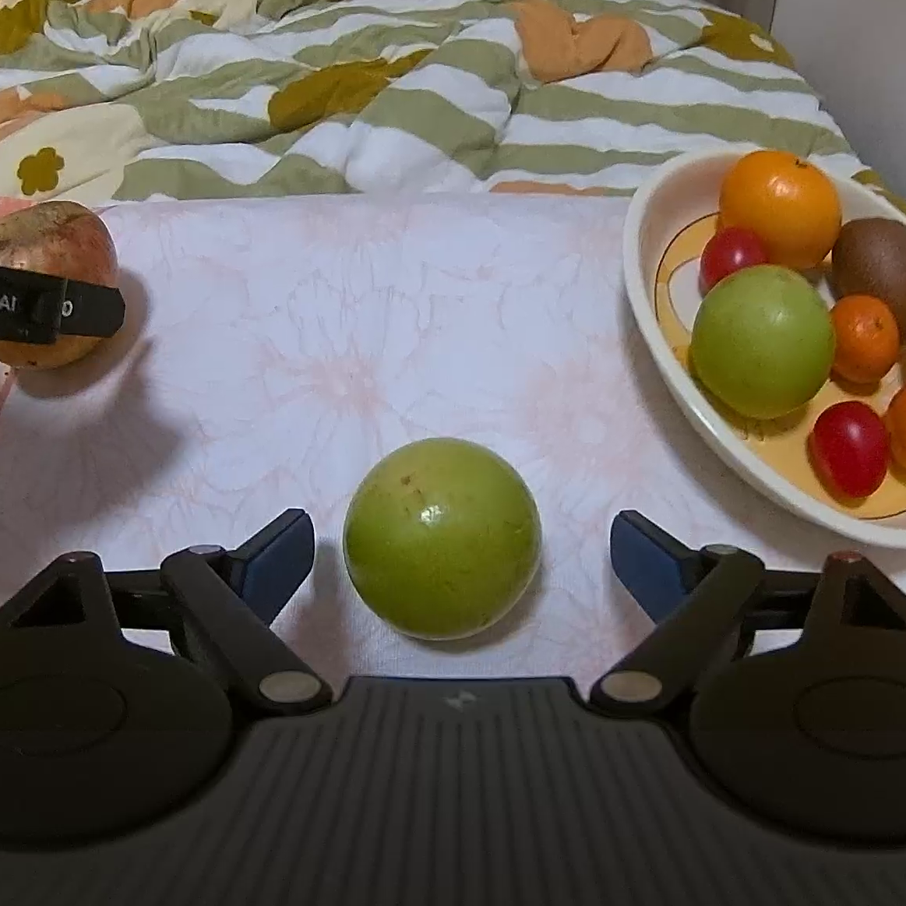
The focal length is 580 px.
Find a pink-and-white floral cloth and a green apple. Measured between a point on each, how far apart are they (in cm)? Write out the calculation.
Pink-and-white floral cloth: pixel (292, 339), depth ≈ 21.4 cm
Green apple: pixel (443, 526), depth ≈ 12.9 cm
Offset across the image ≈ 7.7 cm
Depth offset = 21.4 - 12.9 = 8.5 cm
Straight-line distance = √(offset across the image² + depth offset²) = √(7.7² + 8.5²) = 11.5 cm
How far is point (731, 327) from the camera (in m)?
0.17
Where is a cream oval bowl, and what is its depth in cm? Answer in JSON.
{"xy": [682, 192], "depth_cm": 23.3}
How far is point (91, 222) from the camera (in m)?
0.19
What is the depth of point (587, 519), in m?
0.18
